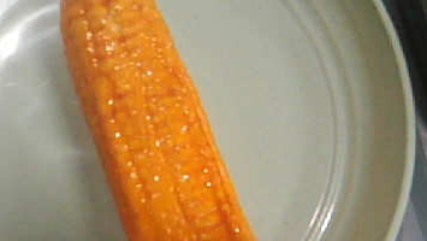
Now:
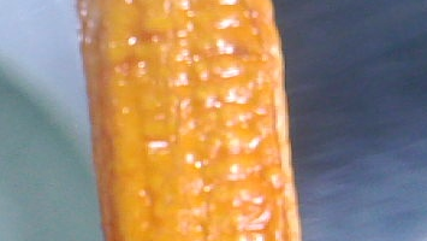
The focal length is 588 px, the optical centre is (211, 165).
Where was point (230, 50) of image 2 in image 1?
moved
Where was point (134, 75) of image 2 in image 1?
moved
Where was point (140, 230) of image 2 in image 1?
moved
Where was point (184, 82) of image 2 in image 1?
moved
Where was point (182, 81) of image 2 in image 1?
moved
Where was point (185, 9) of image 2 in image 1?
moved
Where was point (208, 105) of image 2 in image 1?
moved
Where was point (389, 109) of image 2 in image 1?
out of view
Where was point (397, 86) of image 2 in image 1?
out of view
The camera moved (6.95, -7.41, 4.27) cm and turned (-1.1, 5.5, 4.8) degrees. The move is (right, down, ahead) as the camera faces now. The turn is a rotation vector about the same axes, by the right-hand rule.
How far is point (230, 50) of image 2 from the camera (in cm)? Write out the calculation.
In image 1: it moved, so can't triangulate
Depth by eye ≈ 9.4 cm
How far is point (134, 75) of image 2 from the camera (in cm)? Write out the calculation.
In image 1: it moved, so can't triangulate
Depth by eye ≈ 9.1 cm
